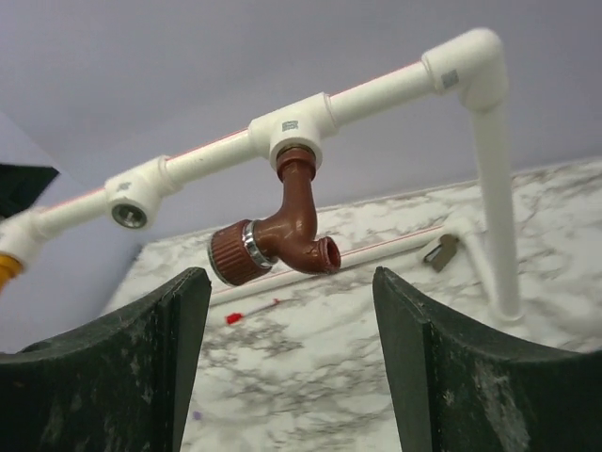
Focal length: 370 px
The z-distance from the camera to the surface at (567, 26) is 50.9 centimetres.
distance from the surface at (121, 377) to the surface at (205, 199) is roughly 83.9 centimetres
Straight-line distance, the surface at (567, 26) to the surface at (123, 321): 66.2 centimetres.
